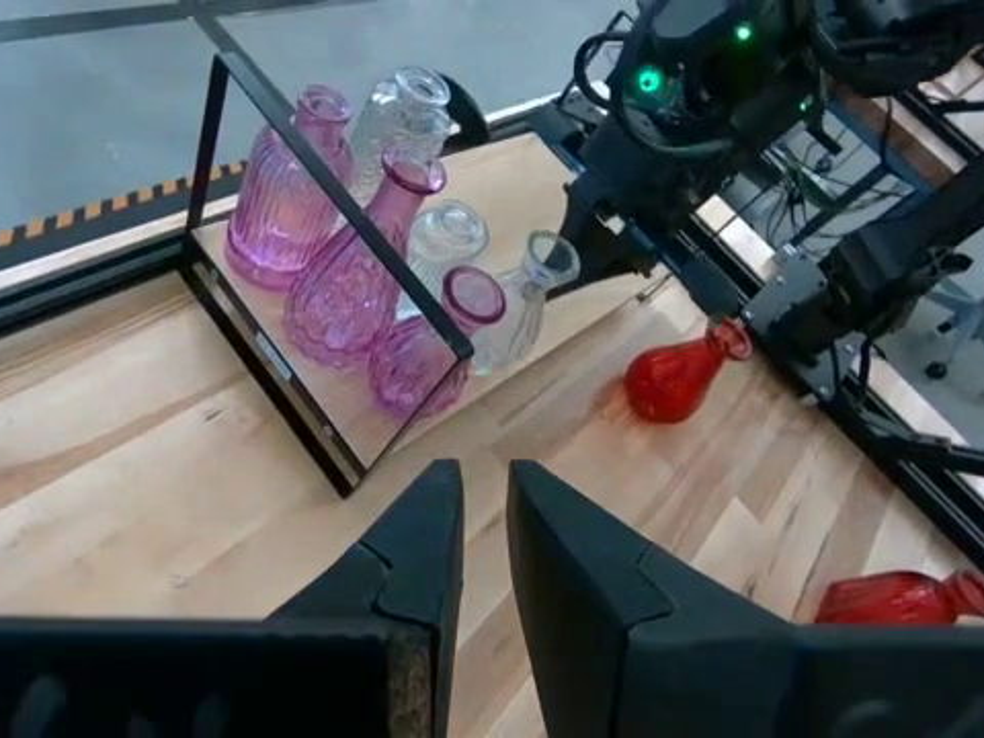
(1) Need the left-right offset of the ribbed pink vase at column 283, row 218 wrt the fingertips.
A: 98 mm to the left B: 98 mm to the right
Solution: A
(2) How much farther forward along the approach axis is the ribbed pink vase at column 283, row 218 than the fingertips?
A: 305 mm B: 507 mm
Solution: A
(3) Seen from my wrist camera, is the ribbed pink vase at column 283, row 218 above or below my line, and how far?
Solution: 8 mm up.
